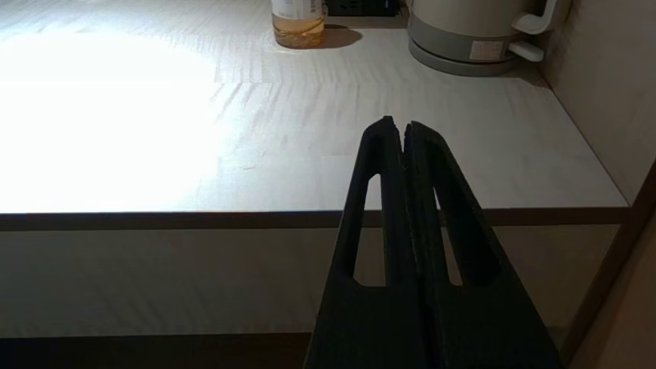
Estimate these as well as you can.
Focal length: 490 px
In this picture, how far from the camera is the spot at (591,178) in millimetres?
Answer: 414
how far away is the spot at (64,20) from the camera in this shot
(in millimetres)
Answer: 667
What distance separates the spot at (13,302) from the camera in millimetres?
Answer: 452
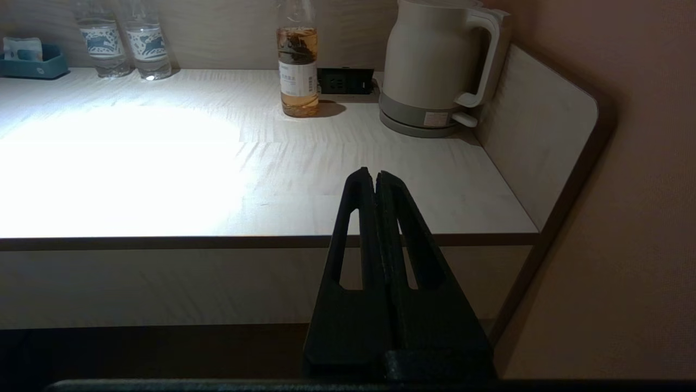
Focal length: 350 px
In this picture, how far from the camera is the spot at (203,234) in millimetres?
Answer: 376
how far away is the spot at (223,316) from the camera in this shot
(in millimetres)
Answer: 454
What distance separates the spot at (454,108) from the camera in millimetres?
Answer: 529
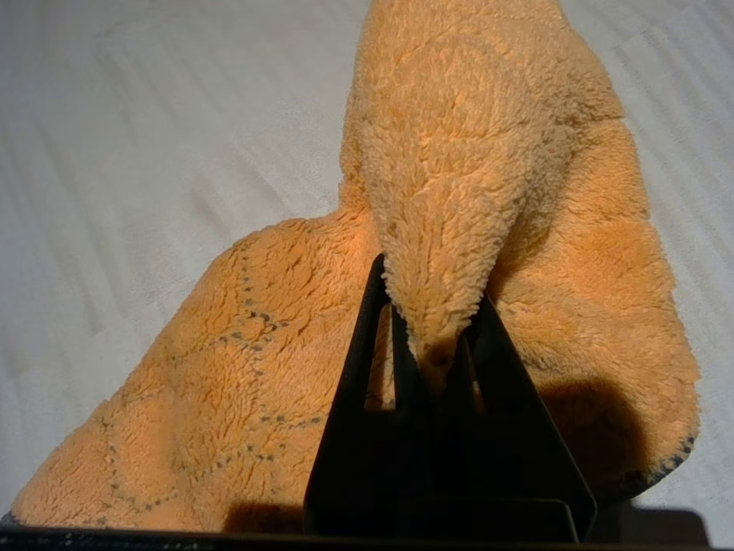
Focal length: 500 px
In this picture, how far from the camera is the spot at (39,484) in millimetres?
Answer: 147
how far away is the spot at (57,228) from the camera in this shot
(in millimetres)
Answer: 195
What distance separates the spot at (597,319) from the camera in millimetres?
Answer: 124
